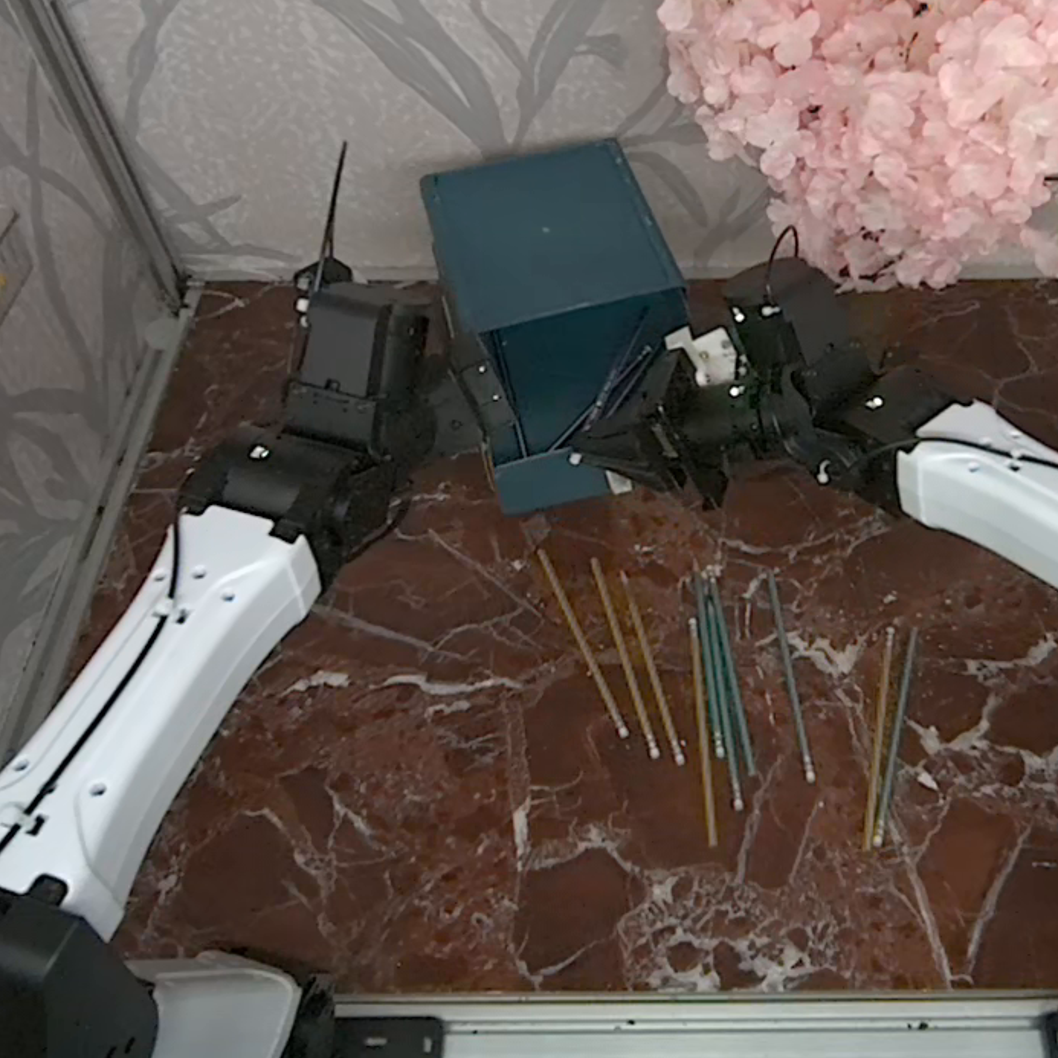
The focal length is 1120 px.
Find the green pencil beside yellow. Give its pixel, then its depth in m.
(883, 817), 0.860 m
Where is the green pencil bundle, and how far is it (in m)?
(722, 666), 0.937 m
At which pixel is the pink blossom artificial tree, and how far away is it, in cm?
(938, 45), 63.5 cm
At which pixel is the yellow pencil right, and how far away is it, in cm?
(890, 635), 96.0 cm
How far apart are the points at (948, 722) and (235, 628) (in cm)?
61.8
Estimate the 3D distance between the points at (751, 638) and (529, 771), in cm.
21.5
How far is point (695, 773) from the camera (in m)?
0.884
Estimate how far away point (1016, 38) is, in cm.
62.2
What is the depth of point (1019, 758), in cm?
89.7
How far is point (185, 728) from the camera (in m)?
0.472
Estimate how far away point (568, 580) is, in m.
0.995
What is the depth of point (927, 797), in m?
0.873
